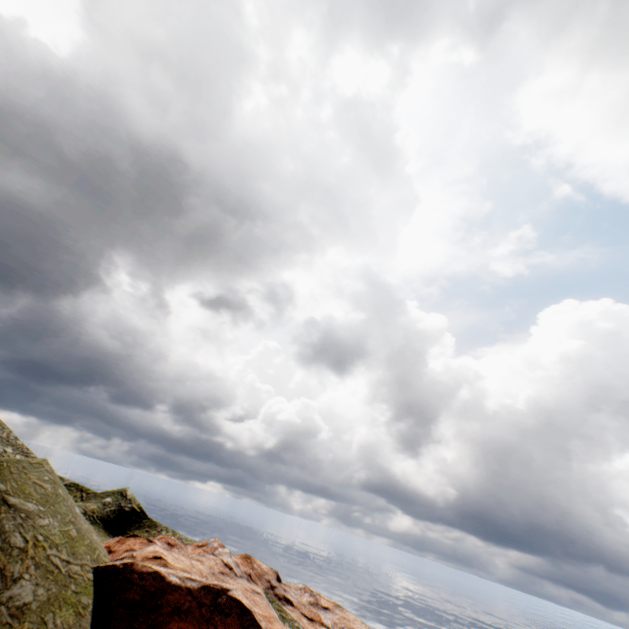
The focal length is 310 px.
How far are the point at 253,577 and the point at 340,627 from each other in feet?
44.1

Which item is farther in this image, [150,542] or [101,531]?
[101,531]

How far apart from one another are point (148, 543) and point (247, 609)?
11.1 m

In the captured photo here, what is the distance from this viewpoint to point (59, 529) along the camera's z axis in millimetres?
21391

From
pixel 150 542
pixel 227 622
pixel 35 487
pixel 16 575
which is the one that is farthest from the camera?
pixel 150 542

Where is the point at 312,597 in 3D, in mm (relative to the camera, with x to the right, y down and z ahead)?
(-314, 36106, 40188)

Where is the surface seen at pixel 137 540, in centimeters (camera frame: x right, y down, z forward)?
(-1540, 1958, 2730)

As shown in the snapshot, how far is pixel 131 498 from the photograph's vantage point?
41219 millimetres

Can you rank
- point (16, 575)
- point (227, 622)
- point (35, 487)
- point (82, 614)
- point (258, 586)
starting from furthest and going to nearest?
point (258, 586) → point (35, 487) → point (227, 622) → point (82, 614) → point (16, 575)

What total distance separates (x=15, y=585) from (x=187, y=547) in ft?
55.1

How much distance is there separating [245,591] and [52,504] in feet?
62.5

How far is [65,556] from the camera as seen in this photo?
20344 millimetres

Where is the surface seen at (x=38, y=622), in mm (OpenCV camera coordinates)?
(-14422, 16119, 16453)

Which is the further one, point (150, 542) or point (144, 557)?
point (150, 542)

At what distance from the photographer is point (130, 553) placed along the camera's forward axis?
24141 millimetres

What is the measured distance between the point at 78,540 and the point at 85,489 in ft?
85.1

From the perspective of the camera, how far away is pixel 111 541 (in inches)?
1085

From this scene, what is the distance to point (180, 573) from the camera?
23.4 meters

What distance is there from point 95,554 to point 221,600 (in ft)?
32.1

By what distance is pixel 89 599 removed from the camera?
65.2 ft

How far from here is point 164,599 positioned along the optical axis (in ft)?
70.2

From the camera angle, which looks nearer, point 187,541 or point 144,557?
point 144,557

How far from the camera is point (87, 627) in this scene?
1861 cm
